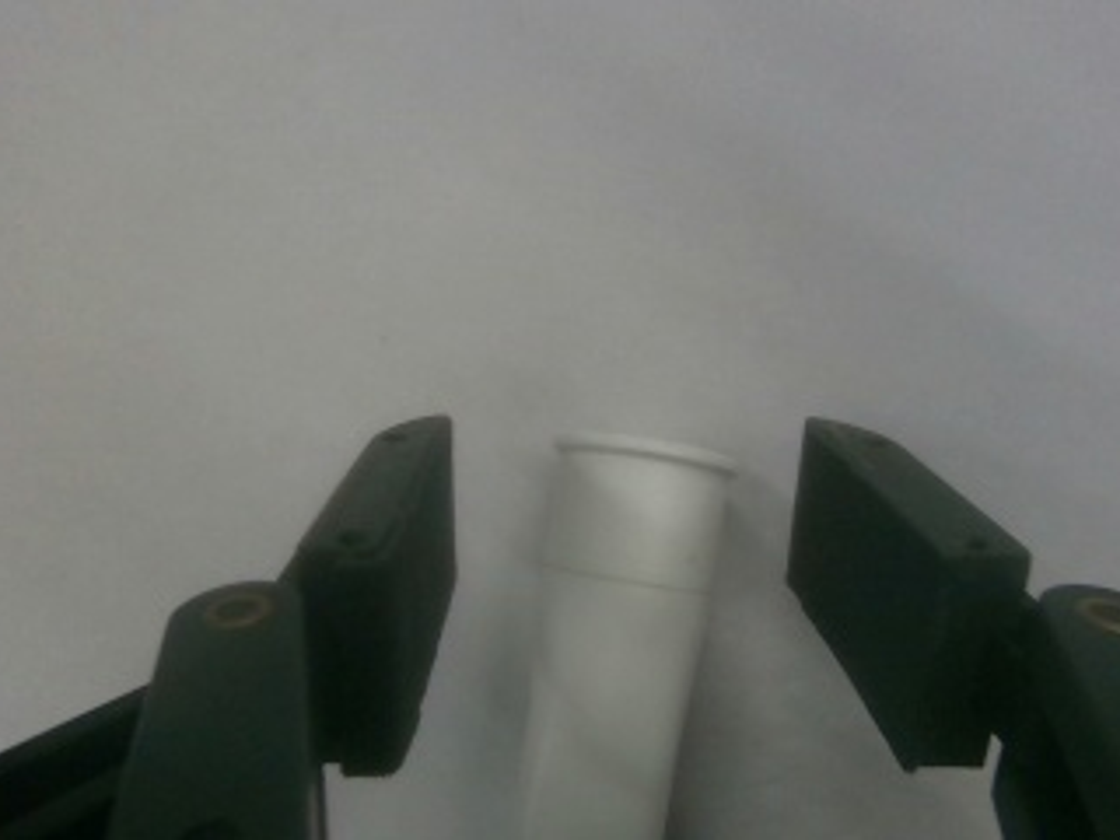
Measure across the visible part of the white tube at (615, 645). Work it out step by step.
Actual size ~ 2.1 cm
Edges: (540, 632), (698, 660)
Size in pixels = sqrt((698 - 540)**2 + (660 - 632)**2) = 160 px
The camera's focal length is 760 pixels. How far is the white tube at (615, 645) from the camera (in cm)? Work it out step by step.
Distance from the camera = focal length * actual size / size in pixels = 760 * 2.1 / 160 = 10.0 cm
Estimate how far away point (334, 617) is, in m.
0.07
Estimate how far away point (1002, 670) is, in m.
0.07
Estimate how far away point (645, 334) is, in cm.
13.0
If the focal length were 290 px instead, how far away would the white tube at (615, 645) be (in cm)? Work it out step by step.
Distance from the camera = focal length * actual size / size in pixels = 290 * 2.1 / 160 = 3.8 cm
